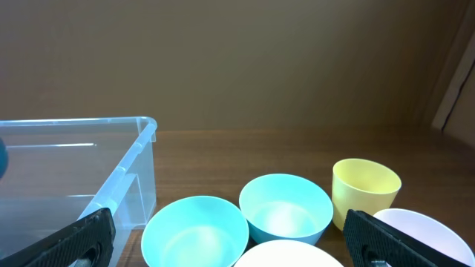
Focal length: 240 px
- Mirror this picture across its vertical midline: is the pink cup near [418, 225] now right or left of centre?
- left
- If the left half of the photo were blacked out, could you still see the pink cup near [418, 225]?
- yes
